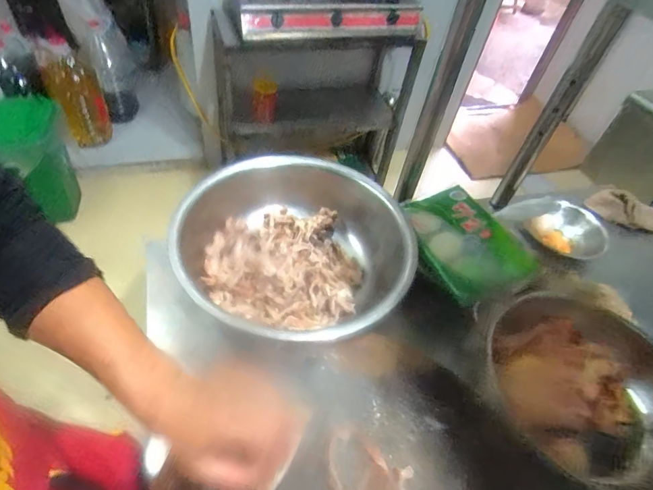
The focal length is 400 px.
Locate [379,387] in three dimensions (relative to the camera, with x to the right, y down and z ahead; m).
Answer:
(0.064, 0.177, 0.505)

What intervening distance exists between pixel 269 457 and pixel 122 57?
258.8 centimetres

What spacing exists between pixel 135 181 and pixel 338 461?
6.033 feet

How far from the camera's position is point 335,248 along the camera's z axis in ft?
2.492

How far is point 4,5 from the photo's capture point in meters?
1.890

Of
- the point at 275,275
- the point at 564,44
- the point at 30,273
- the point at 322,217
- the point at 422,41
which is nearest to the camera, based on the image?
the point at 30,273

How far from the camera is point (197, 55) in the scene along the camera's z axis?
1604 millimetres

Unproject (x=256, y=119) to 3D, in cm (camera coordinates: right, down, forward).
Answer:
(-29.1, -51.0, 160.4)

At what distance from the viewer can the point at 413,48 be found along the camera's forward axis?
1.509m

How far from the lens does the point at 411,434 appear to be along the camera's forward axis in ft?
1.548

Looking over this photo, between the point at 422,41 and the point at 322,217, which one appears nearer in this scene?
the point at 322,217

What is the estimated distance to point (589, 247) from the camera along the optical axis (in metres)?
0.797

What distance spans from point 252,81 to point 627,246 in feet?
4.052

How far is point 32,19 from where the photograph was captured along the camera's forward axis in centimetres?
188.7

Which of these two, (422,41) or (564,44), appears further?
(564,44)

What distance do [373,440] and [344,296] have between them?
23.4cm

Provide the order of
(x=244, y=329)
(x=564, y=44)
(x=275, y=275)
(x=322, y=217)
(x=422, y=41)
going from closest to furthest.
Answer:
(x=244, y=329), (x=275, y=275), (x=322, y=217), (x=422, y=41), (x=564, y=44)

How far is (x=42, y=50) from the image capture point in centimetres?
188.3

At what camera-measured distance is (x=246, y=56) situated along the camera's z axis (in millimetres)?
1351

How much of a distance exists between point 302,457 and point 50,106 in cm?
185.0

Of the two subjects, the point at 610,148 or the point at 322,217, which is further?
the point at 610,148

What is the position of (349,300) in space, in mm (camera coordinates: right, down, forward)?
(36, 89, 653)

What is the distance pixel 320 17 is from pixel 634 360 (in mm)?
1226
